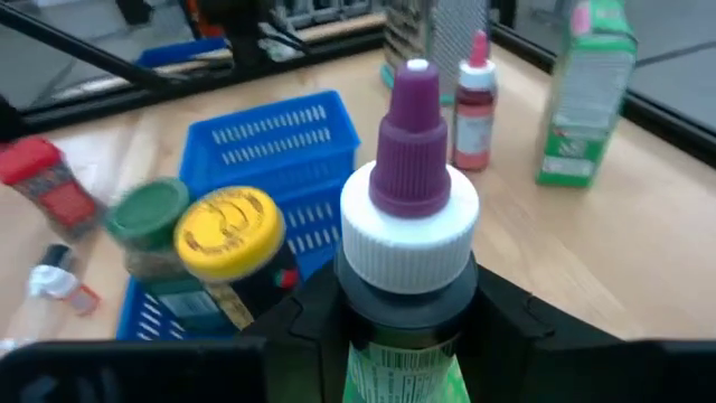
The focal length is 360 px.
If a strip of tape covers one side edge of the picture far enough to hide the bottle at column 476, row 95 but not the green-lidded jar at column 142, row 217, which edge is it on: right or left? Right
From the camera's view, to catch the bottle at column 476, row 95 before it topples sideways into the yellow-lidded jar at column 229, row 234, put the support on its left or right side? Left
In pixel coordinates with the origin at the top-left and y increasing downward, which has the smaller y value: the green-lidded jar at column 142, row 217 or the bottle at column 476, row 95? The bottle
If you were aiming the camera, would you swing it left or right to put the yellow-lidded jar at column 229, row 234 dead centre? Left
